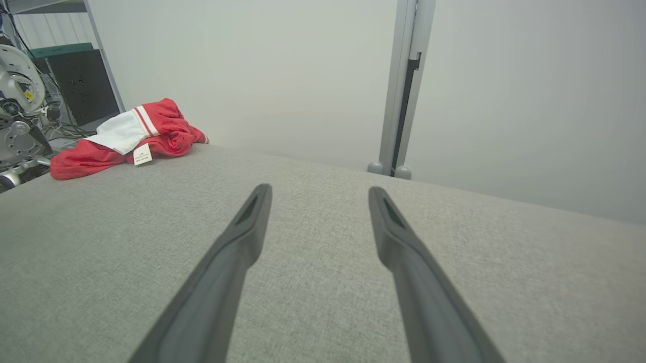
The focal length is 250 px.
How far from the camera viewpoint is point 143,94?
2.879 ft

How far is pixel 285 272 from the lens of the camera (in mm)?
197

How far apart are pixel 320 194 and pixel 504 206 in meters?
0.222

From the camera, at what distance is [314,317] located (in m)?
0.166

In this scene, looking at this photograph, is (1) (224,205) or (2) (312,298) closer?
(2) (312,298)

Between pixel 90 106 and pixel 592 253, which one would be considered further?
pixel 90 106

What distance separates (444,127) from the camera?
542 millimetres

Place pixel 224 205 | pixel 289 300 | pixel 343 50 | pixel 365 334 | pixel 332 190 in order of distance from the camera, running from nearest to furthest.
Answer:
pixel 365 334 → pixel 289 300 → pixel 224 205 → pixel 332 190 → pixel 343 50

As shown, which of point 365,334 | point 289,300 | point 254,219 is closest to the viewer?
point 254,219

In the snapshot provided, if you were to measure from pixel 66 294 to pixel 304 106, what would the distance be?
56.6cm

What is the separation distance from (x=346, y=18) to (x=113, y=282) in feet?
1.875

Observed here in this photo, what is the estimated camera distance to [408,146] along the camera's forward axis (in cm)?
59.6

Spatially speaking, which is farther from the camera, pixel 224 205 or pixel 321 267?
pixel 224 205

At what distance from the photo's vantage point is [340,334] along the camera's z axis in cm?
15.7

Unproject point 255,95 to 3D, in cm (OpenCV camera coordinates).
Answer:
(-18.4, -23.4, 69.2)

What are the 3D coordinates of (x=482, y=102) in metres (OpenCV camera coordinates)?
(0.322, -0.154, 0.490)

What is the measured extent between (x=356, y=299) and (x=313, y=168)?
0.220 m

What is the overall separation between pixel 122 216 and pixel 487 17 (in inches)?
24.67

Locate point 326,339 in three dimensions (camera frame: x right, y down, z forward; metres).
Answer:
(0.003, 0.101, 0.154)

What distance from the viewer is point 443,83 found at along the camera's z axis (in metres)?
0.502

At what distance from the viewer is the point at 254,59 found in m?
0.641

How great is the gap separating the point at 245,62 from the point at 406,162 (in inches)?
19.46

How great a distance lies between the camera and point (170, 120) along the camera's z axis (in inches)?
16.07
